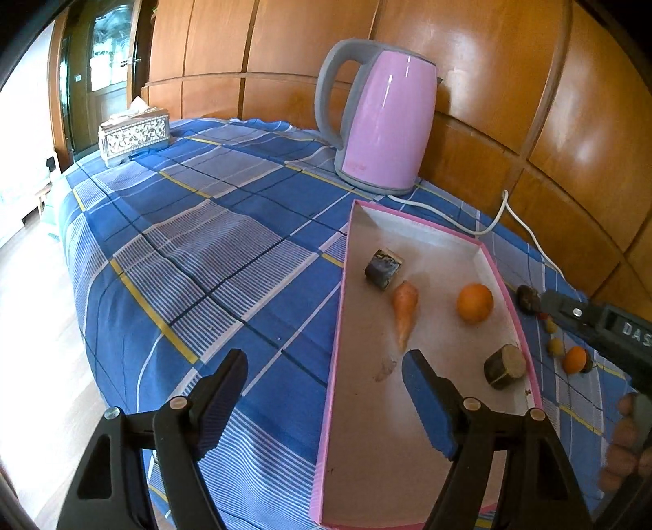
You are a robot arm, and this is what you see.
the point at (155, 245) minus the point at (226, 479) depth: 10.7 centimeters
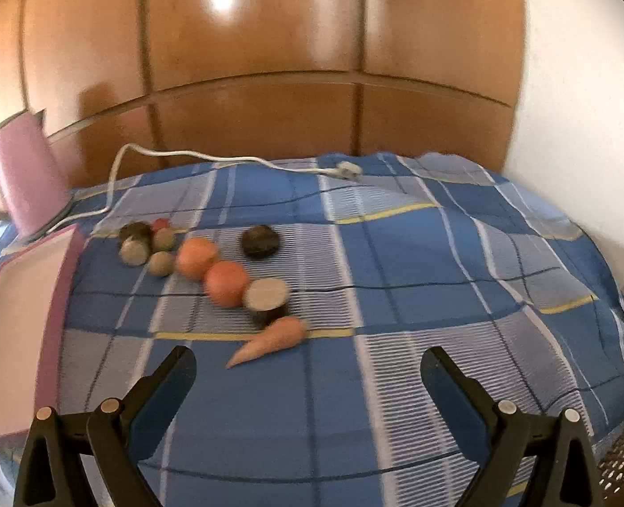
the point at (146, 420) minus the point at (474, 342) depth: -13.1 centimeters
